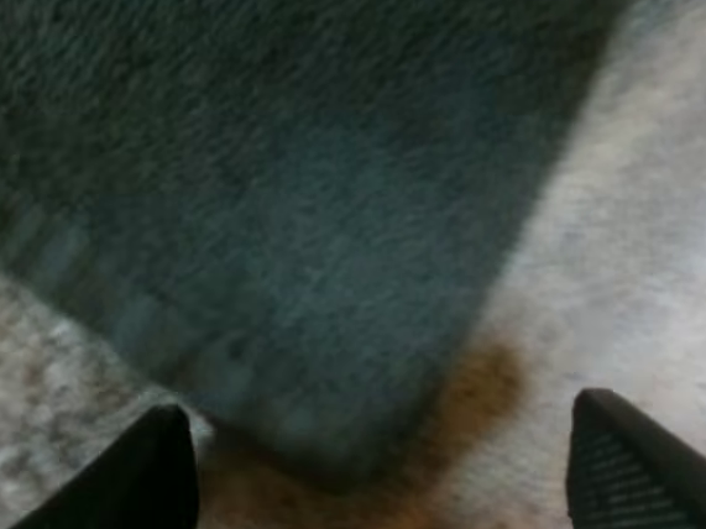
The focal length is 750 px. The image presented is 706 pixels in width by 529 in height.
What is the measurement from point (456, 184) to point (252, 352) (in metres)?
0.041

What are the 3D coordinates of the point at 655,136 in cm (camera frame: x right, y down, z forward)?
(5.0, -2.1, 12.5)

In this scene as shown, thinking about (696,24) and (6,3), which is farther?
(696,24)

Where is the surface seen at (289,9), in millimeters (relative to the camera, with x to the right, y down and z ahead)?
(-9, -37, 109)

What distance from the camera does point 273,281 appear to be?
0.378 feet

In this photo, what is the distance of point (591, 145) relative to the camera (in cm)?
12.3

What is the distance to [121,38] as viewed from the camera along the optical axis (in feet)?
0.345

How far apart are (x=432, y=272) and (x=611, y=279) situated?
0.104ft

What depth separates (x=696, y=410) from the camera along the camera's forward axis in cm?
13.5

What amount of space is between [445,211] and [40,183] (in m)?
0.060

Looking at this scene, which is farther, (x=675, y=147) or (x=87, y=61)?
(x=675, y=147)

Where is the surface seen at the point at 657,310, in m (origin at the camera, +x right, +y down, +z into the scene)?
(0.052, 0.008, 0.130)

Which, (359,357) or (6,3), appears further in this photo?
(359,357)

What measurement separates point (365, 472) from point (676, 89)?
0.265ft

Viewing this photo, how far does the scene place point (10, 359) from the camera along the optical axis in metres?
0.110

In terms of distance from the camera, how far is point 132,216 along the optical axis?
110 millimetres

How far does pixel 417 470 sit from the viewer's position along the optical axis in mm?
126

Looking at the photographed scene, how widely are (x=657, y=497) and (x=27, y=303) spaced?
0.282 feet

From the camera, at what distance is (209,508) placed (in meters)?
0.119

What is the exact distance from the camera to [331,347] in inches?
4.68
